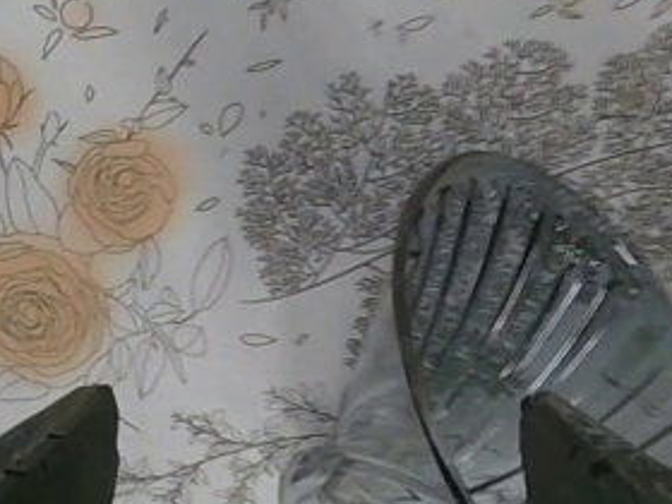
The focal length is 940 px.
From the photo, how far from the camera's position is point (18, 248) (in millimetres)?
240

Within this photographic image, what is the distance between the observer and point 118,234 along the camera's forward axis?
23.8cm

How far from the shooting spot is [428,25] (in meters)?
0.220

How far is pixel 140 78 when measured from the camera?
227 mm

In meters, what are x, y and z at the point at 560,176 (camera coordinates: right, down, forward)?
(0.054, -0.018, 0.227)

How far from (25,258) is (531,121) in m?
0.132

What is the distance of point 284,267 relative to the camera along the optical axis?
0.778ft

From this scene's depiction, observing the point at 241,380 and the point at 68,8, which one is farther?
the point at 241,380

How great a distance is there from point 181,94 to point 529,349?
0.106 meters

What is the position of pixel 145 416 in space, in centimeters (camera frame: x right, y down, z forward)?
(-5.1, 4.4, 25.0)

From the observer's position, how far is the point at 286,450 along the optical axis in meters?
0.250

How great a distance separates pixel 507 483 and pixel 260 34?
12.9cm

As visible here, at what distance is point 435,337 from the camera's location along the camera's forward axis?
0.767ft

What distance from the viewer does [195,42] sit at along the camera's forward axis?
0.225 metres

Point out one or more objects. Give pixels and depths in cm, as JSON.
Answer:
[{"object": "dripper", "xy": [517, 349], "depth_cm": 23.4}]

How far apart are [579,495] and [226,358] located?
0.145 meters
